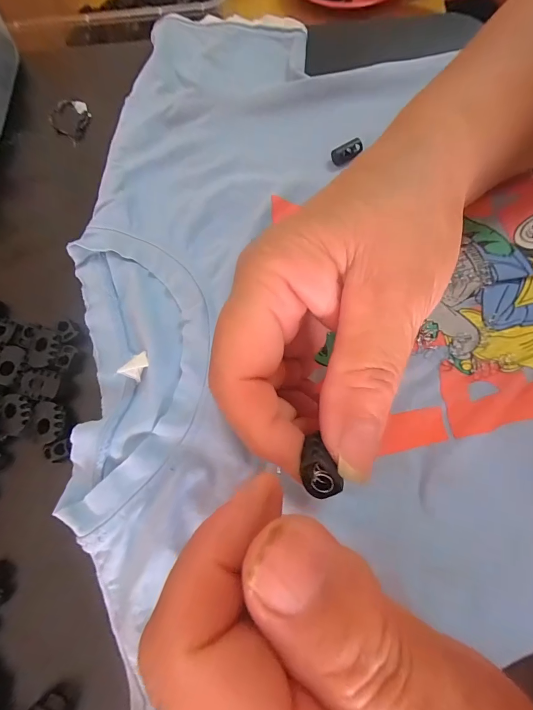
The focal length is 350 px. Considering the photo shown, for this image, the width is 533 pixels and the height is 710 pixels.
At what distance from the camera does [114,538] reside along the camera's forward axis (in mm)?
161

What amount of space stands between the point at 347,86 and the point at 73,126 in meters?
0.19

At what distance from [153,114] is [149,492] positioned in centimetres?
24.2

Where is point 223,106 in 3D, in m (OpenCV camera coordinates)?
(-0.029, -0.169, 0.238)

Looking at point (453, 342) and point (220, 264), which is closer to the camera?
point (453, 342)

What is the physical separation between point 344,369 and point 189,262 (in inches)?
5.45

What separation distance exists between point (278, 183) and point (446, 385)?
155mm

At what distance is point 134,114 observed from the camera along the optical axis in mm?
236

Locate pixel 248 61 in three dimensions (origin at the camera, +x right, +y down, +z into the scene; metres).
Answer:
(-0.013, -0.208, 0.247)

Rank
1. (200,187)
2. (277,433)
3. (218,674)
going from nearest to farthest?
(218,674), (277,433), (200,187)

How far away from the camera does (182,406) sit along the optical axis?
18.3cm

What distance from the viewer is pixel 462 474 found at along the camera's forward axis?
16.5 cm

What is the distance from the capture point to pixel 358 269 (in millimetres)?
105

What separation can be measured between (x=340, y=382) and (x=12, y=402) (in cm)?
17.8

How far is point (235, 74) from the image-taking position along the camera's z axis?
0.24 meters

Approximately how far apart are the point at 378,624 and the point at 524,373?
0.15 meters

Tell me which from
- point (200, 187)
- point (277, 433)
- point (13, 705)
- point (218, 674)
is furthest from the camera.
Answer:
point (200, 187)

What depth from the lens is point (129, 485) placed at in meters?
0.17

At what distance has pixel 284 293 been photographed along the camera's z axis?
0.10m

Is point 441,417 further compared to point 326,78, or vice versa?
point 326,78

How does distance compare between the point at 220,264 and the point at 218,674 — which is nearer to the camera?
the point at 218,674

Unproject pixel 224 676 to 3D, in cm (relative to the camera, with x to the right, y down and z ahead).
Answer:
(-0.7, 5.6, 6.0)

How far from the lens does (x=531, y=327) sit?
18.2cm
